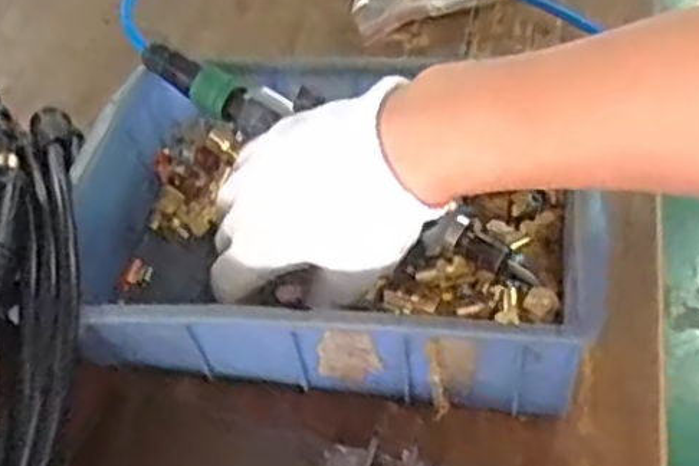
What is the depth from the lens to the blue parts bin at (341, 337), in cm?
50.1
